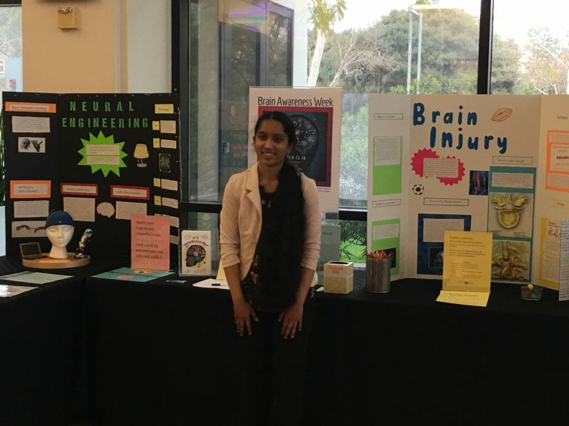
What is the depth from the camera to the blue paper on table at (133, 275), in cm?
306.6
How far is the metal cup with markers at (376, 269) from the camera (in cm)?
278.9
